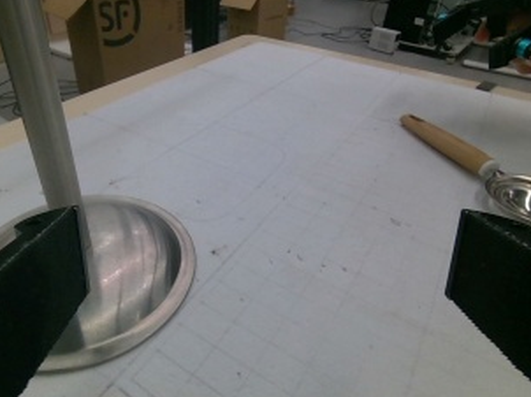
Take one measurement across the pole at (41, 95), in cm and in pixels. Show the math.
Physical size ≈ 1.9 cm
Endpoints: (18, 102), (59, 90)
Apparent size = √((59 − 18)² + (102 − 90)²) = 43 px
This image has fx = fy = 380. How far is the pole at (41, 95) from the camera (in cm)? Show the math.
Distance = focal length × physical size / apparent size = 380 × 1.9 / 43 = 16.8 cm
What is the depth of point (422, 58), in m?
2.87
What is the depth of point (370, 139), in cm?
41.1
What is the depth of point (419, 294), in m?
0.24
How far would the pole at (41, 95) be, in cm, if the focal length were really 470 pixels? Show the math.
Distance = focal length × physical size / apparent size = 470 × 1.9 / 43 = 20.8 cm
